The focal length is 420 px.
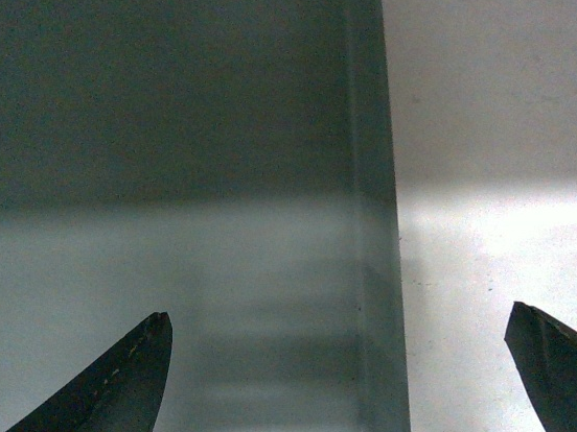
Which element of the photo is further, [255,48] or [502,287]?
[255,48]

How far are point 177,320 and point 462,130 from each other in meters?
0.105

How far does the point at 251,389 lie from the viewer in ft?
0.370

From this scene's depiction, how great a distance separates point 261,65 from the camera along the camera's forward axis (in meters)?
0.142

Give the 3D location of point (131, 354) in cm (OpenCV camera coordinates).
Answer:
(-3.1, 2.7, 8.1)

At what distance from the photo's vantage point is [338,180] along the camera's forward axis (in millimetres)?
128

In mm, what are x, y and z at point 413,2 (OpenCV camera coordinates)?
(41, -71, 139)

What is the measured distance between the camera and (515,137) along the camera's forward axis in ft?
0.439

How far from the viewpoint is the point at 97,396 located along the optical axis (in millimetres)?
71

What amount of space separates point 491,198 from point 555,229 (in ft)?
0.069

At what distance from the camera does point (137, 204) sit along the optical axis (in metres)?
0.129

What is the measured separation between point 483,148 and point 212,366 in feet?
0.348

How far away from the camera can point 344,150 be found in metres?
0.131

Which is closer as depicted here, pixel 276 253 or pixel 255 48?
pixel 276 253

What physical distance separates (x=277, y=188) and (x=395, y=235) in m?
0.038

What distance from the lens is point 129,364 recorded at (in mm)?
78

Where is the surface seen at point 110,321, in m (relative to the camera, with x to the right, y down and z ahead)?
(-0.051, 0.030, 0.119)

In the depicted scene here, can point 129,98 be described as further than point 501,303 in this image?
Yes

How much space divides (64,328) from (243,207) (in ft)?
0.204

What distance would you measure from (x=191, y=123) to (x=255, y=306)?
0.204ft

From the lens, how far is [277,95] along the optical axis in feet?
0.452
